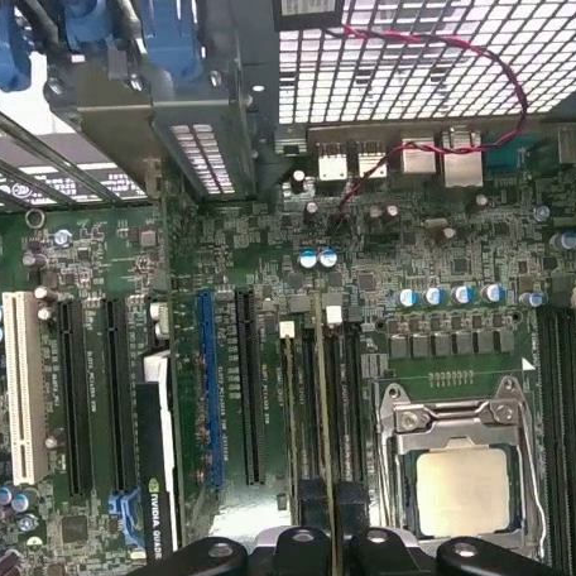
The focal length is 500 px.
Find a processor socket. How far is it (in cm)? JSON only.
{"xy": [466, 486], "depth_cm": 23.2}
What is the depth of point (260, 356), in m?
0.236
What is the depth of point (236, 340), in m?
0.236
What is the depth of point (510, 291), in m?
0.241
